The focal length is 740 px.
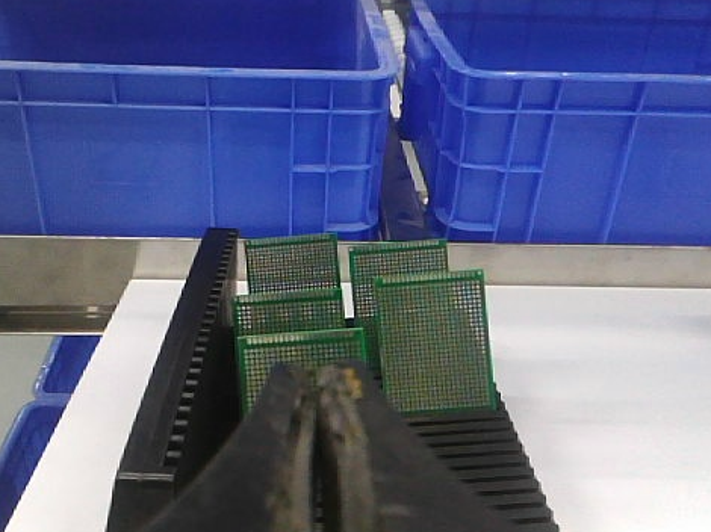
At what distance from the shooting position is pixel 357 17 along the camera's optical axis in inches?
28.85

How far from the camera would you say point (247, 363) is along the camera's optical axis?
0.335m

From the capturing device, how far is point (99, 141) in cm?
52.6

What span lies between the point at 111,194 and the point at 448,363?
296 mm

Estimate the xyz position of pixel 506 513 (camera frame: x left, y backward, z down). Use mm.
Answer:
(-67, -345, 111)

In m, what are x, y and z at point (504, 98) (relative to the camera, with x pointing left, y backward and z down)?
(-0.107, -0.541, -0.120)

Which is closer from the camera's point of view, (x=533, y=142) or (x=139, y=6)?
(x=533, y=142)

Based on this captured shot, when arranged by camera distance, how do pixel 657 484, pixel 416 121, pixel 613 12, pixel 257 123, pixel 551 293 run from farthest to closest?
pixel 613 12
pixel 416 121
pixel 551 293
pixel 257 123
pixel 657 484

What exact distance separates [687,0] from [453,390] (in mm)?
592

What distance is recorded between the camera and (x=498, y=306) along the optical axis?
58.8cm

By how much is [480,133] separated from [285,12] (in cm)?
31.0

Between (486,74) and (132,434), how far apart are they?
1.205ft

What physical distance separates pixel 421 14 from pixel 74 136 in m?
0.331

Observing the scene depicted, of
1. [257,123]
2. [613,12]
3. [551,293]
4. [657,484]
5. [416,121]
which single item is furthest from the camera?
[613,12]

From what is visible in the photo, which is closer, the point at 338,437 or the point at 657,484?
the point at 338,437

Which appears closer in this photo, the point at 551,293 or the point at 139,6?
the point at 551,293

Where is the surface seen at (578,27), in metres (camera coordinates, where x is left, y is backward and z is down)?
(-0.233, -0.794, -0.250)

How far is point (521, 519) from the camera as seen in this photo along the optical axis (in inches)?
13.47

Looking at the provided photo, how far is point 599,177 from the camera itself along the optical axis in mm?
579

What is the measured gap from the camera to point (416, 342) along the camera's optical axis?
0.393 metres

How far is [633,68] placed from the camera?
2.685 ft

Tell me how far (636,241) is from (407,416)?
0.307 meters

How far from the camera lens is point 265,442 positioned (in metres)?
0.087
